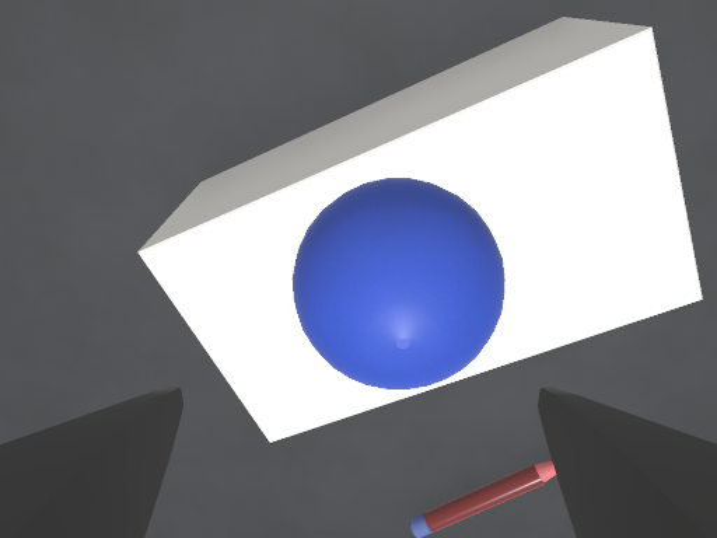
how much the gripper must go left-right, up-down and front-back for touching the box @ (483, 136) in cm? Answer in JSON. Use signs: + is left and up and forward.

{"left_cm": -4, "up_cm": 4, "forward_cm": 7}

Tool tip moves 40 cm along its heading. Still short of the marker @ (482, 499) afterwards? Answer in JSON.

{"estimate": false}

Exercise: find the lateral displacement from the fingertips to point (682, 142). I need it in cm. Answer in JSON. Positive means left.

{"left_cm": -14}

